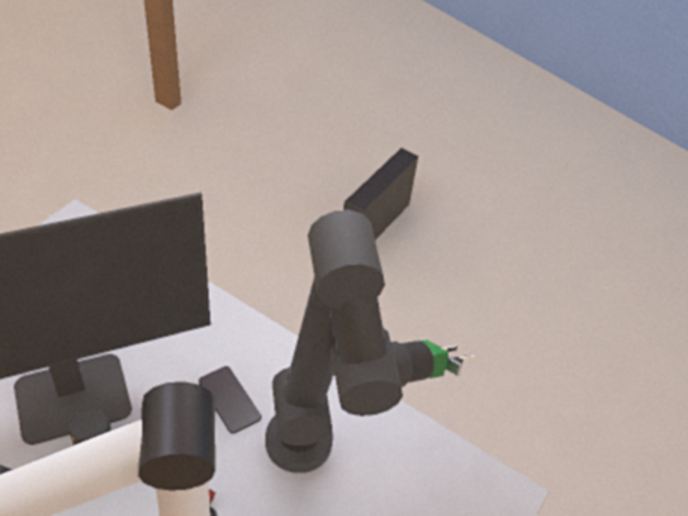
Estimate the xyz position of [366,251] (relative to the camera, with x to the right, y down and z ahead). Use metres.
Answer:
(0.033, -0.009, 1.197)

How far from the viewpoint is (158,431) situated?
99.5 centimetres

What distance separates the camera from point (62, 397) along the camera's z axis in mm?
1656

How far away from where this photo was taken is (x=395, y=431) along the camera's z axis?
1.679m

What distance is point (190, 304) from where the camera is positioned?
5.212 feet

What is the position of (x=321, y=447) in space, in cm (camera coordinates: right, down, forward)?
(-4.5, 37.6, 160.0)

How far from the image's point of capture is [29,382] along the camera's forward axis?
5.493 ft

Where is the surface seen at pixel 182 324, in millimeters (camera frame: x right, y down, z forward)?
(-325, 134, 1623)

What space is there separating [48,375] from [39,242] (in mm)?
468

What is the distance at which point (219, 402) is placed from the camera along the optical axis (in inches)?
66.19

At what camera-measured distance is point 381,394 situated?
128.8cm

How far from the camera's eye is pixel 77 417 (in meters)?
1.516

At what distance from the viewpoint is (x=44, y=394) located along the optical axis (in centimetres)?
165.8

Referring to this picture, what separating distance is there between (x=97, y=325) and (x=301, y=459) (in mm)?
473
